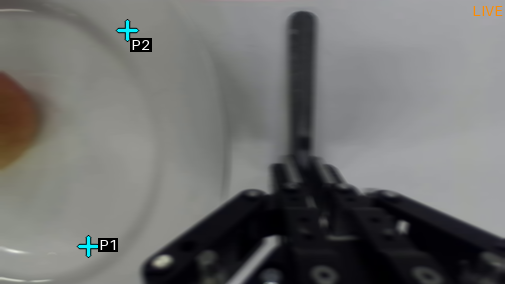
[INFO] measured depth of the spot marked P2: 15.0 cm
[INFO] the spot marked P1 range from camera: 16.9 cm
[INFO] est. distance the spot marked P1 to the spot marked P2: 13.3 cm
